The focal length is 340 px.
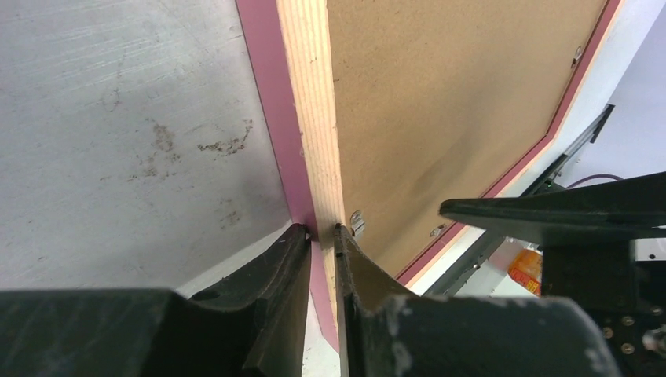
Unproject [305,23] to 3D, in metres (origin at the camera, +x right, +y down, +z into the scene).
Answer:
(-0.007, -0.046, 0.092)

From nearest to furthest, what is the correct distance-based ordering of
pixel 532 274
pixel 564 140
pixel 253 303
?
pixel 253 303
pixel 564 140
pixel 532 274

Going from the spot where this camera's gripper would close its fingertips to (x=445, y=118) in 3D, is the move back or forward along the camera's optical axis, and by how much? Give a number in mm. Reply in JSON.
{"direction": "forward", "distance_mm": 45}

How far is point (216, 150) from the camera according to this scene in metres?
0.109

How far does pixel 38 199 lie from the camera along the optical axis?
8.2 centimetres

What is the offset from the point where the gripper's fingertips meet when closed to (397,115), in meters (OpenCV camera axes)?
(0.036, -0.053, 0.008)

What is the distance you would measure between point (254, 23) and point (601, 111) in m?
0.790

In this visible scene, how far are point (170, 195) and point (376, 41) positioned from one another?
0.293ft

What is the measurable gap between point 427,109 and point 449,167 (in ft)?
0.244

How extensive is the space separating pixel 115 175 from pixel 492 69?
20.6 centimetres

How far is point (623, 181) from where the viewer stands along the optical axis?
0.517 ft

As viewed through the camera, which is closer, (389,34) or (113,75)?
(113,75)

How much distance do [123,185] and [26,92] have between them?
0.104 ft

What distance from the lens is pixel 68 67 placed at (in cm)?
7.3

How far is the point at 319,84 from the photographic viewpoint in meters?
0.104

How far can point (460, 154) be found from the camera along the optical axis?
0.237m

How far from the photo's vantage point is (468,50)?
0.174 meters

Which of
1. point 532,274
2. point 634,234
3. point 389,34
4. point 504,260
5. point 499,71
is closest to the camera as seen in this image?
point 389,34

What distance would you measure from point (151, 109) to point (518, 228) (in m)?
0.184

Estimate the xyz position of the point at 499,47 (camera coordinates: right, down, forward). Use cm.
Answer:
(9.9, -8.5, 19.7)

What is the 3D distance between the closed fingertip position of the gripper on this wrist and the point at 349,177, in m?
0.028

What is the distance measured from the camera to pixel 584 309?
17.8 centimetres

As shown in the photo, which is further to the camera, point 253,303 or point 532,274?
point 532,274

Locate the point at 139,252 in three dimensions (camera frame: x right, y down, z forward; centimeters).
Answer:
(-6.2, 1.9, 10.9)

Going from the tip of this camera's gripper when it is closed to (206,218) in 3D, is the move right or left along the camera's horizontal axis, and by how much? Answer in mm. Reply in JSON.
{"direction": "left", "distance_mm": 40}

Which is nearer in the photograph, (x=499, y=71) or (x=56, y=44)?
(x=56, y=44)

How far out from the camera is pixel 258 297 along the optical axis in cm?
7.0
